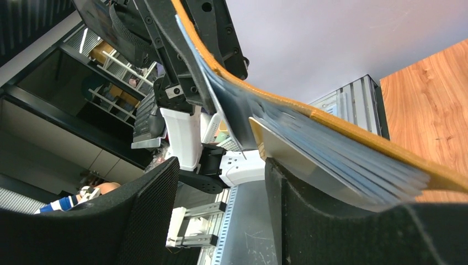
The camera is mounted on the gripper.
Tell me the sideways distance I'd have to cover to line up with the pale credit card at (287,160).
right by 0.033 meters
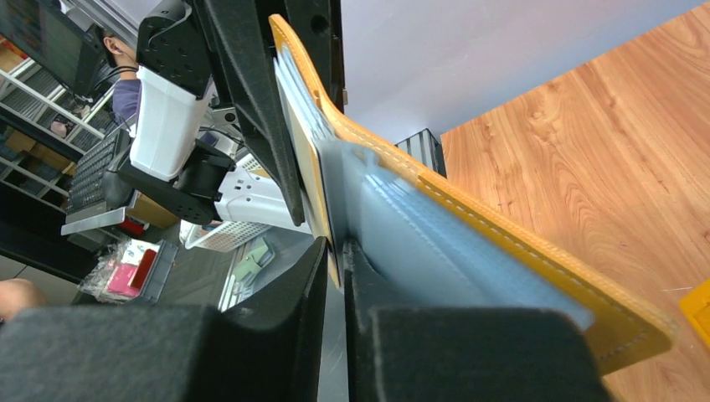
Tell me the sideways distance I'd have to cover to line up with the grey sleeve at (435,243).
right by 0.026 meters
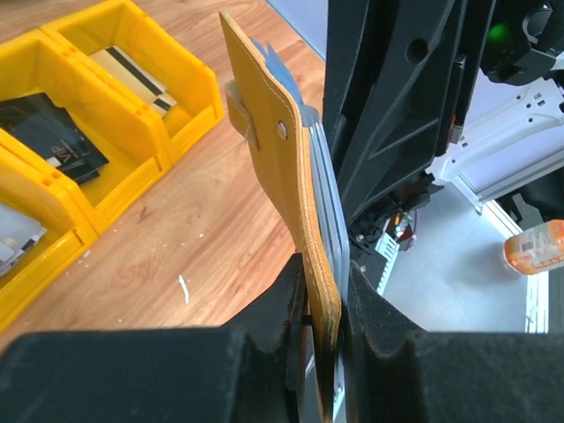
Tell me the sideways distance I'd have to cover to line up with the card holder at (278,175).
left by 0.019 meters
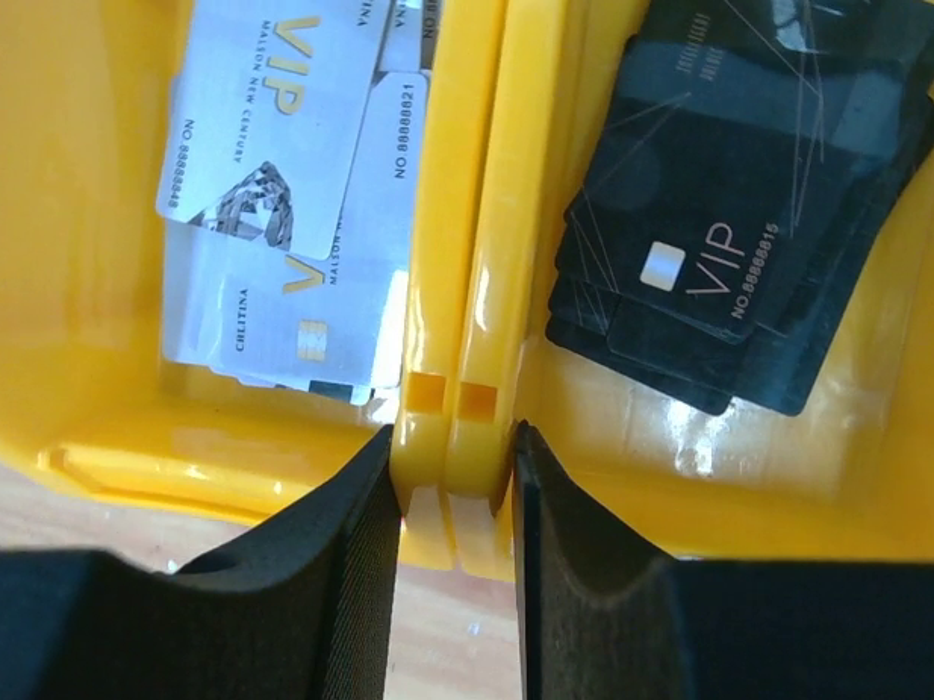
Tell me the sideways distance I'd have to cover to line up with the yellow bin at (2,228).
left by 0.107 meters
